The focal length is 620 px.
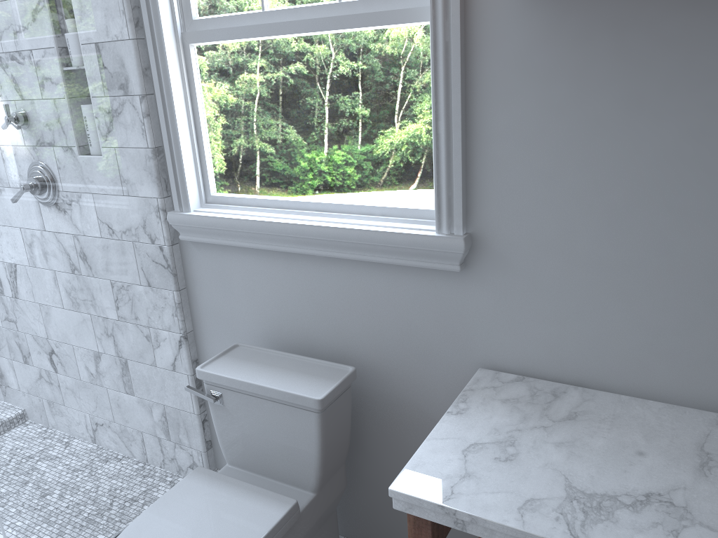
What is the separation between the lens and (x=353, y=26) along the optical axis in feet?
5.19

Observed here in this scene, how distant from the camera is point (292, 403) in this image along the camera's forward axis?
1689 millimetres

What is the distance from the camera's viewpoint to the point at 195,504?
5.47ft

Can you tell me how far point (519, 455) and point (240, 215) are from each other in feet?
3.54

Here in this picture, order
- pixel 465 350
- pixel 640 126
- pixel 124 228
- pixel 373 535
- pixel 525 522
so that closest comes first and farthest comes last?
pixel 525 522 < pixel 640 126 < pixel 465 350 < pixel 373 535 < pixel 124 228

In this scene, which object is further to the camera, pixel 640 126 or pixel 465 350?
pixel 465 350

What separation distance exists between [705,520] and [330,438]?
939 millimetres

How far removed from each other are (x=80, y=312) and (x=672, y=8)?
13.3 ft

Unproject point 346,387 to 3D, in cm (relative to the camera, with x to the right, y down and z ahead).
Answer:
(-3, 34, 175)

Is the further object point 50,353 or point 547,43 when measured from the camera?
point 50,353

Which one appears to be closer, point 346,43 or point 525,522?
point 525,522

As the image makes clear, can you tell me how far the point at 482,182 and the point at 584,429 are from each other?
611 millimetres

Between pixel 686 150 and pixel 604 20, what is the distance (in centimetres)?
31

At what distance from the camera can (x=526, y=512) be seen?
113 centimetres

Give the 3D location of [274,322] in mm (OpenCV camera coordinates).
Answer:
(-271, 172, 1994)

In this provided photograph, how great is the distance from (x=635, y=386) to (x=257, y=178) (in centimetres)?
1284

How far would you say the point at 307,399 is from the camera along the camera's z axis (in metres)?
1.64

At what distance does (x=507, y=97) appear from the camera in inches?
55.5

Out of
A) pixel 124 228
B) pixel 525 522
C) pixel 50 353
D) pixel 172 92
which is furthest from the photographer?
pixel 124 228

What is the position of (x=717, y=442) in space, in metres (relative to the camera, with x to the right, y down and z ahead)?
(0.74, 0.36, 1.29)

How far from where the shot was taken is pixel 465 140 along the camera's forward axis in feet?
4.89

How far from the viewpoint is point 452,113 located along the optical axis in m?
1.46

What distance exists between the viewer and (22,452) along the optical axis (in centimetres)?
395
